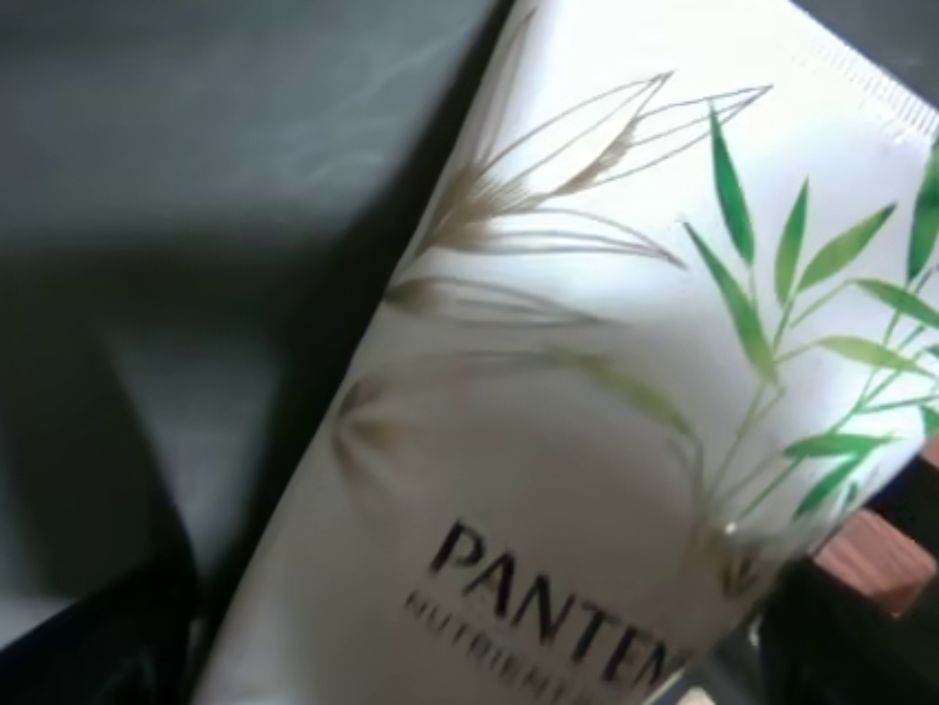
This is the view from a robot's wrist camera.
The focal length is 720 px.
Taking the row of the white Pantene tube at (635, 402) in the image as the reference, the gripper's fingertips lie below it.
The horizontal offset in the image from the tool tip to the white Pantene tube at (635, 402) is 0.020 m to the right.
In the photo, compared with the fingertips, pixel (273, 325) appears higher.
